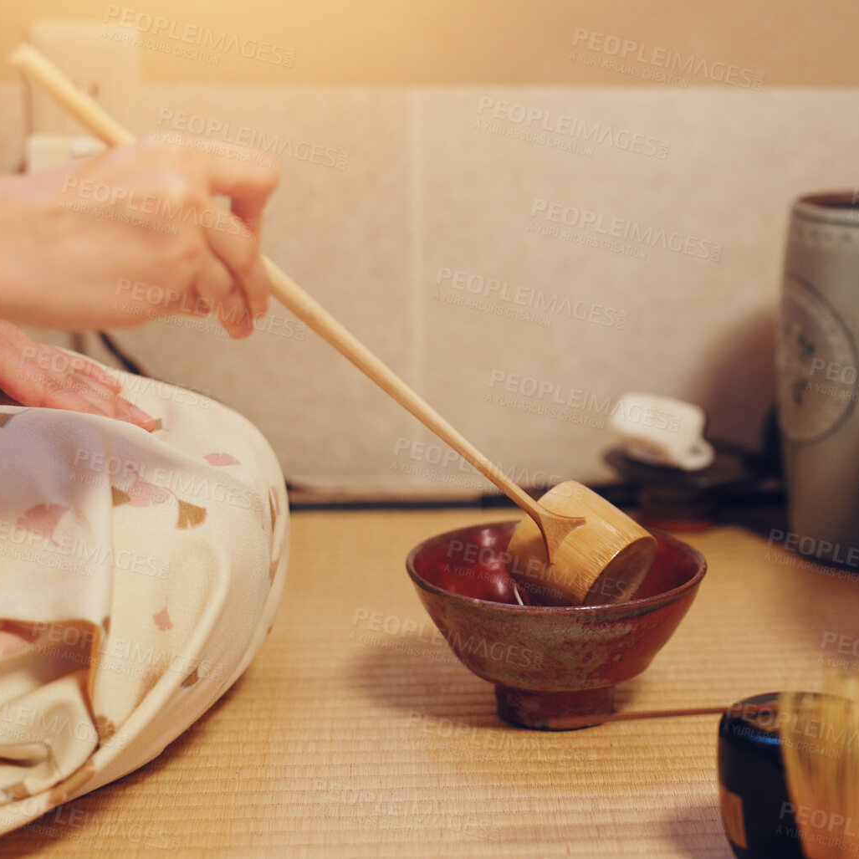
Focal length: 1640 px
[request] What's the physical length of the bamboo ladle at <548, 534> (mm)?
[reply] 346 mm.
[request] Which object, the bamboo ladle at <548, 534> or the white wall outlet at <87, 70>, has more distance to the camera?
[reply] The white wall outlet.
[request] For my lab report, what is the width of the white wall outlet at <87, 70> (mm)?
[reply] 82 mm.
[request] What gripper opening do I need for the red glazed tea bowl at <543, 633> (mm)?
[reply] 104 mm.
